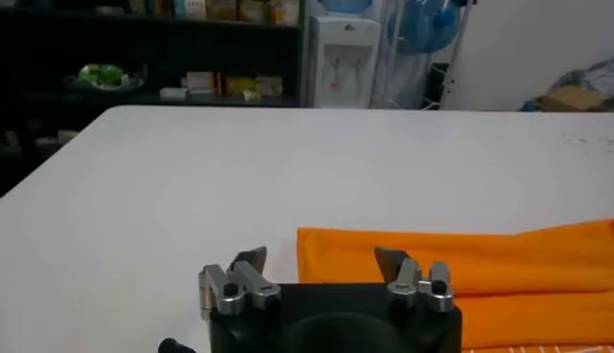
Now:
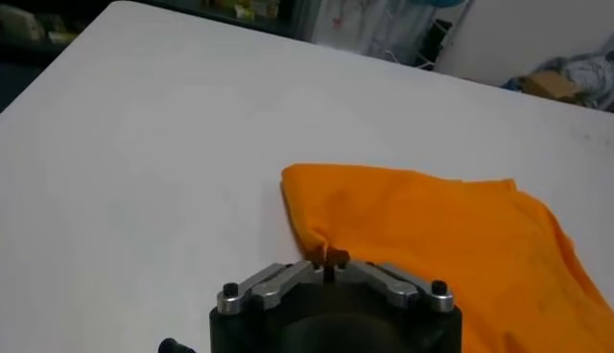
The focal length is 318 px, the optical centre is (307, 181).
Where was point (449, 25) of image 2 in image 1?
[446, 66]
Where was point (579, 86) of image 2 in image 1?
[606, 93]
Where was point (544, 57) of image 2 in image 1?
[556, 74]
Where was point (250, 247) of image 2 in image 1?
[173, 295]
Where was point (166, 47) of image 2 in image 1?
[143, 135]
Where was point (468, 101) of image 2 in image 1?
[441, 129]
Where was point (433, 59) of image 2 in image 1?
[437, 99]
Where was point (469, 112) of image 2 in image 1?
[440, 139]
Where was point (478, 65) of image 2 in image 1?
[488, 96]
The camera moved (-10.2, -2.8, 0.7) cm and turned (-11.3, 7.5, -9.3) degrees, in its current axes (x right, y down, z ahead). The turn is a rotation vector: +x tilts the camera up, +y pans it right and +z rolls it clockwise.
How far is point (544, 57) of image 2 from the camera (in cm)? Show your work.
In image 1: (556, 74)
Lens distortion: small
With the camera's turn undone = (556, 74) rotated by (11.3, -7.5, 9.3) degrees = (528, 52)
Shift in x = 528 - 544 = -16 px
Pixels from centre = 528 - 307 = 221 px
Depth = (focal length × move right - pixels from centre × move ahead) / shift = (318 × (-10.2) - 221 × 0.7) / (-16) = (-3243.6 - 154.7) / (-16) = -3398.3 / (-16) = 212.4 cm
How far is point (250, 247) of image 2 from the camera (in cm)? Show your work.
In image 1: (173, 295)
Lens distortion: small
With the camera's turn undone = (173, 295) rotated by (11.3, -7.5, 9.3) degrees = (116, 207)
Shift in x = 116 - 250 = -134 px
Pixels from centre = 116 - 307 = -191 px
Depth = (focal length × move right - pixels from centre × move ahead) / shift = (318 × (-10.2) - (-191) × 0.7) / (-134) = (-3243.6 - (-133.7)) / (-134) = -3109.9 / (-134) = 23.2 cm
